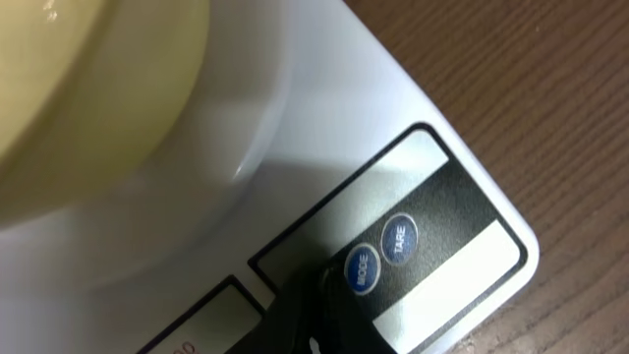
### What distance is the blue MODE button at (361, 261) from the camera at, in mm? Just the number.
94

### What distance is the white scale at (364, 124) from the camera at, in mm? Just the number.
93

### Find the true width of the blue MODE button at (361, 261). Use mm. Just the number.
10

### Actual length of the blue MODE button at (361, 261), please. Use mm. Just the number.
15

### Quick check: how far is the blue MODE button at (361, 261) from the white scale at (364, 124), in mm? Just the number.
40

